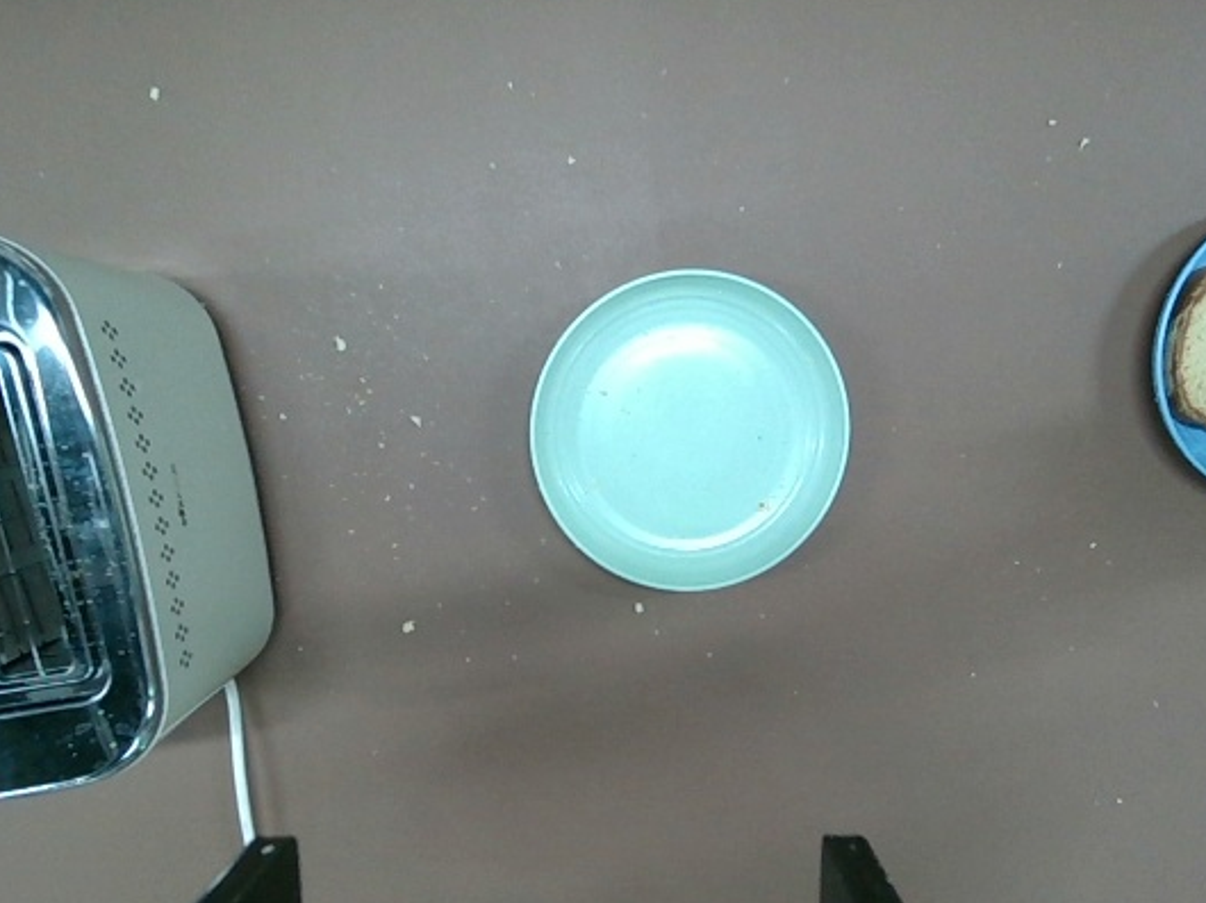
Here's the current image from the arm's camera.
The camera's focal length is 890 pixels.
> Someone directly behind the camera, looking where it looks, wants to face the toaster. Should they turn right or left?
left
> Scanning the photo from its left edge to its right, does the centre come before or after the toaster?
after
